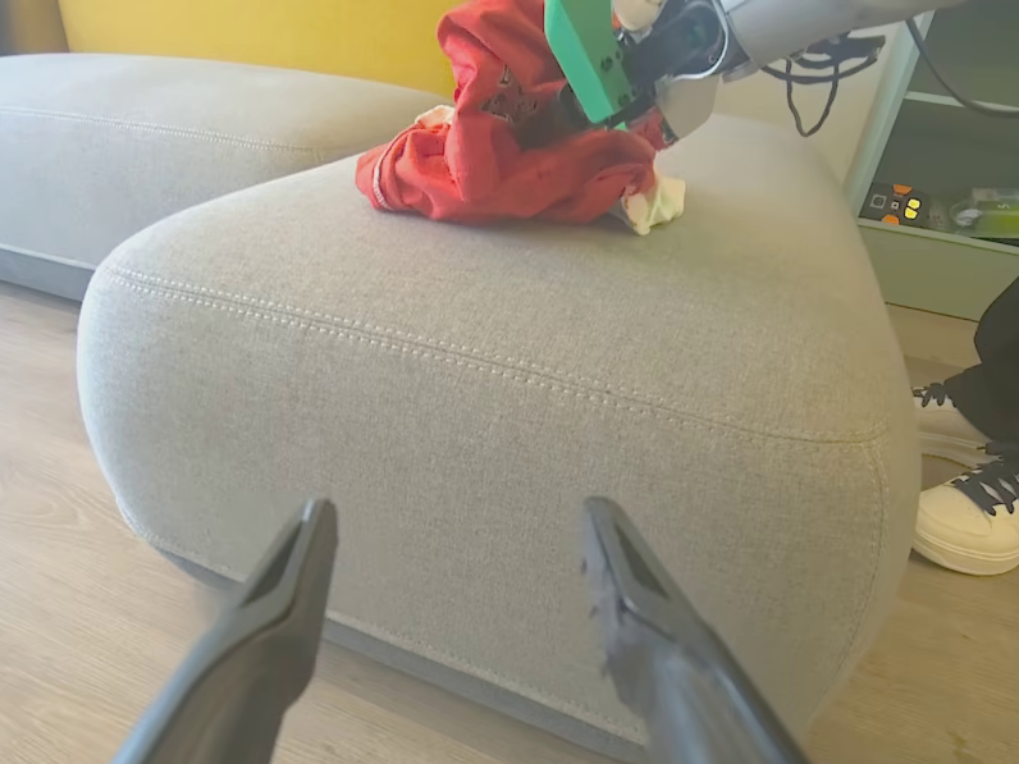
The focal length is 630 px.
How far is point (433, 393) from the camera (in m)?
0.342
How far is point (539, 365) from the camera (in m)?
0.328
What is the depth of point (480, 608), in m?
0.389
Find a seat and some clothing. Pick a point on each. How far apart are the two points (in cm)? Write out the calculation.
Seat: at (492, 383), depth: about 33.1 cm
Clothing: at (492, 173), depth: about 37.8 cm
Offset across the image: about 13.1 cm
Depth offset = 37.8 - 33.1 = 4.7 cm
Total distance = sqrt(offset across the image^2 + depth offset^2) = sqrt(13.1^2 + 4.7^2) = 13.9 cm
